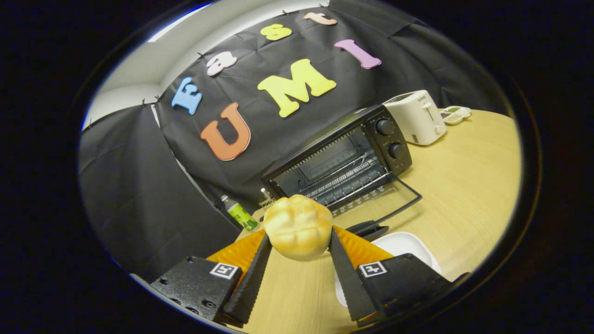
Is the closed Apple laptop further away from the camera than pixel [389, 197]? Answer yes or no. No closed Apple laptop in this image
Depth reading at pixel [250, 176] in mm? 782
